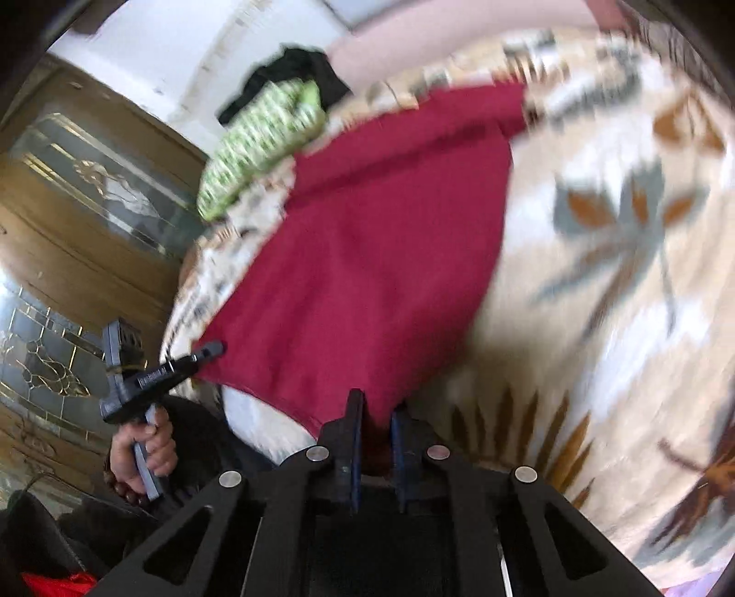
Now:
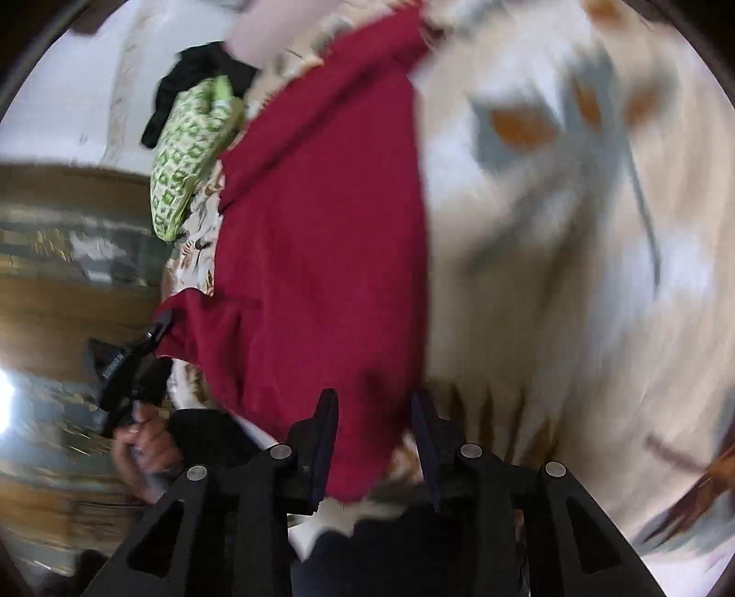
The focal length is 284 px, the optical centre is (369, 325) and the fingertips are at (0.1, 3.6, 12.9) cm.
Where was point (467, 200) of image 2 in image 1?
[541, 251]
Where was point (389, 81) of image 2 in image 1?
[492, 142]
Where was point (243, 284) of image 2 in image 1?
[290, 279]
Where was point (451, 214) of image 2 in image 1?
[526, 259]
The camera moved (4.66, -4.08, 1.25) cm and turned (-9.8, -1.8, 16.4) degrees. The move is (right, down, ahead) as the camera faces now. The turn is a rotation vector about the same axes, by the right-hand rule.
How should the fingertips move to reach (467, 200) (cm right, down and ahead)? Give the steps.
Same point in image 1: (541, 251)
Lens distortion: too large to triangulate
Estimated depth ≈ 13.0 cm
Right of the camera ≈ 5.1 cm
Down from the camera ≈ -6.4 cm
From the fingertips = (right, down, depth) - fingertips = (5.1, -6.4, 13.0) - (0.1, 3.6, 12.9) = (5.0, -10.0, 0.1) cm
Between the fingers? no
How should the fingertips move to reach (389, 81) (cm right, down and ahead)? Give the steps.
Same point in image 1: (492, 142)
Lens distortion: too large to triangulate
Estimated depth ≈ 16.6 cm
Right of the camera ≈ 1.6 cm
Down from the camera ≈ -19.7 cm
From the fingertips = (right, down, depth) - fingertips = (1.6, -19.7, 16.6) - (0.1, 3.6, 12.9) = (1.5, -23.3, 3.7) cm
Between the fingers? no
